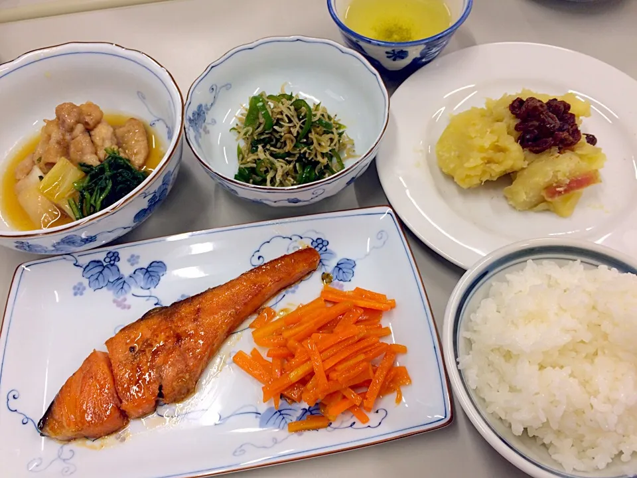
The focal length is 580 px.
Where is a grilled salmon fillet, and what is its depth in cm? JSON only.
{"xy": [163, 353], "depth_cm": 28.5}
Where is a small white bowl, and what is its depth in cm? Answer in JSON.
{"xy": [299, 78], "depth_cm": 37.7}
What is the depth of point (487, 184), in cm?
34.1
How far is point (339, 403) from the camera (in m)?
0.277
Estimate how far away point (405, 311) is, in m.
0.297
